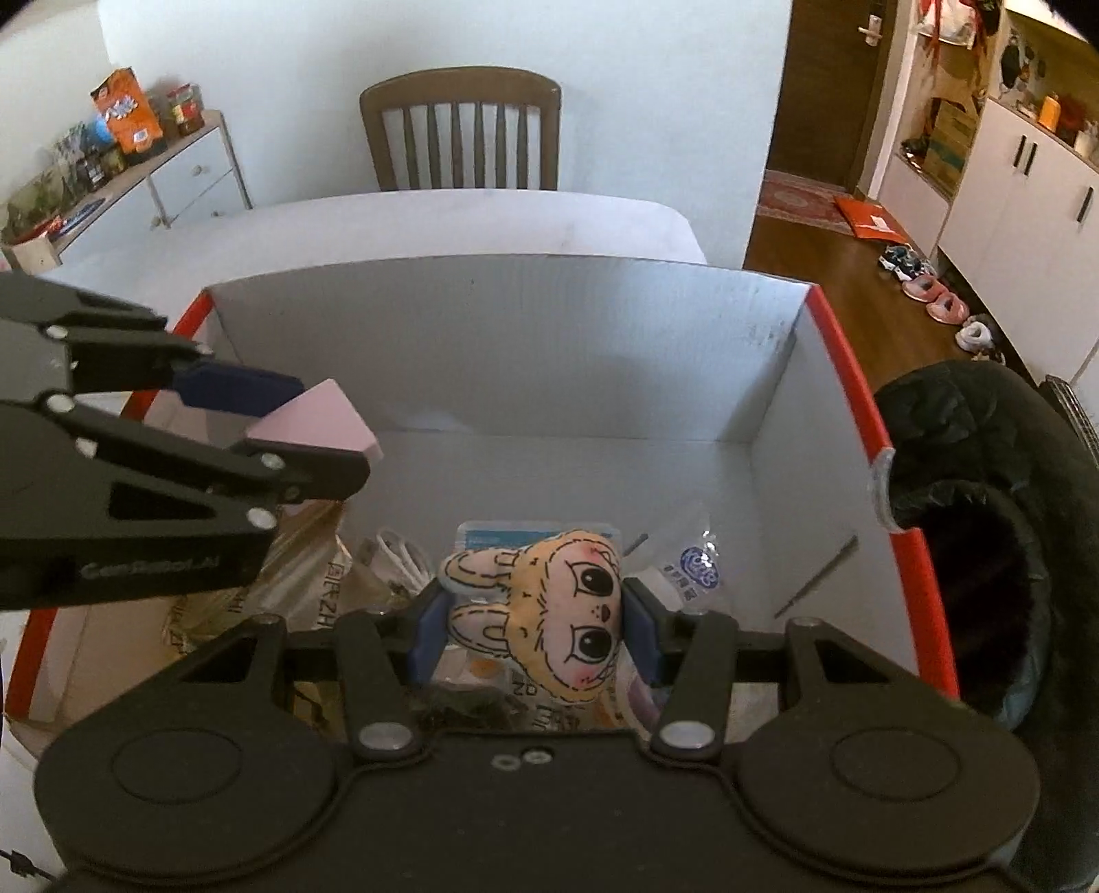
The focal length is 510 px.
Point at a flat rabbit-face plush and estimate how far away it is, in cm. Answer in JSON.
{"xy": [550, 612], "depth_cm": 12.6}
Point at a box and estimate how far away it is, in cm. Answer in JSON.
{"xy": [852, 385], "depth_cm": 15.3}
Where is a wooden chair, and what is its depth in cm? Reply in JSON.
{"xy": [461, 131], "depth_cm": 95.1}
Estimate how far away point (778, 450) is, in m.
0.225
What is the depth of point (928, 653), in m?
0.100
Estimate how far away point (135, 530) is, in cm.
7.3
